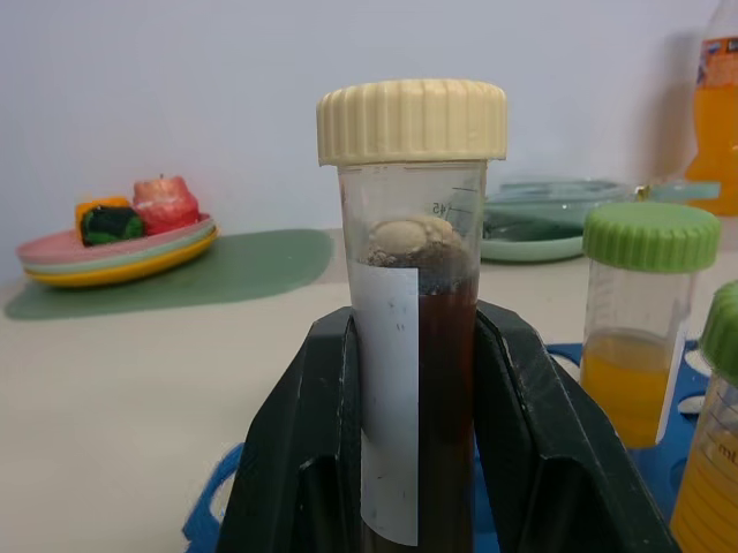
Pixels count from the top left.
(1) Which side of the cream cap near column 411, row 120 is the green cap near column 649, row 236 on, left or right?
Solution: right
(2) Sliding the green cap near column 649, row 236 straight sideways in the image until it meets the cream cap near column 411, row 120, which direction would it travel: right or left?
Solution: left
